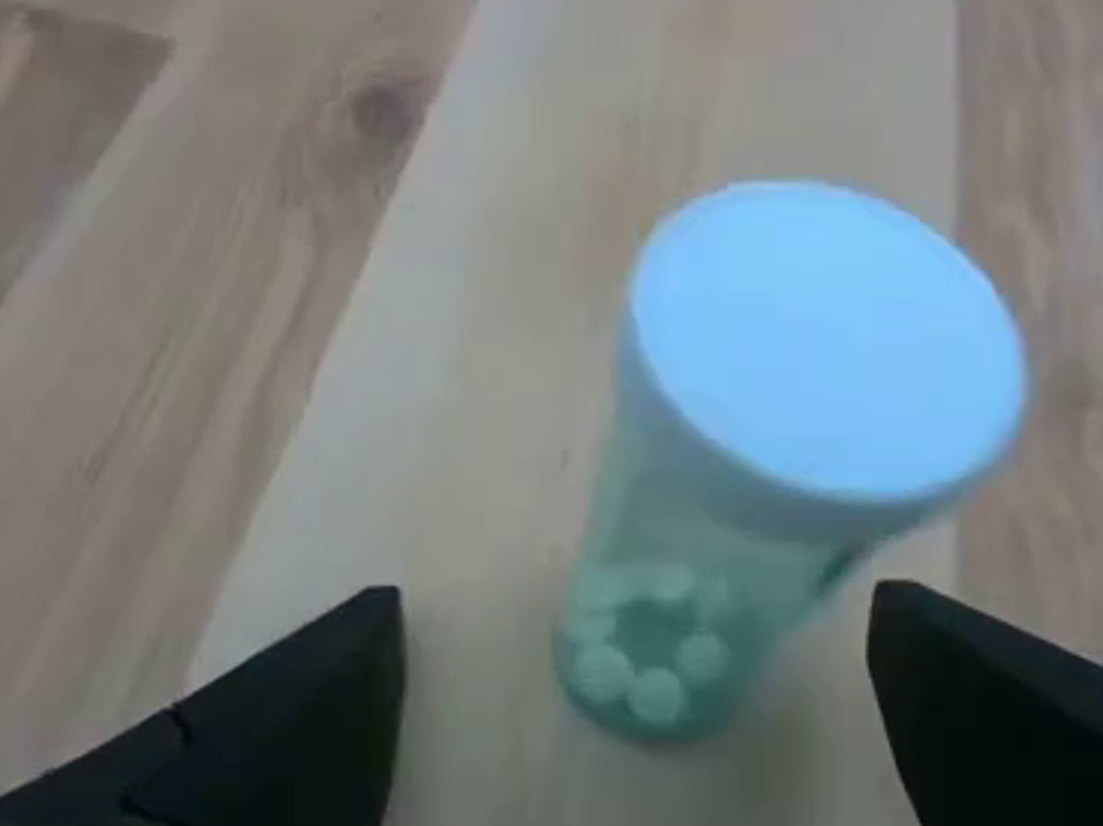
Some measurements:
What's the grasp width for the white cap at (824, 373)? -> 0.026 m
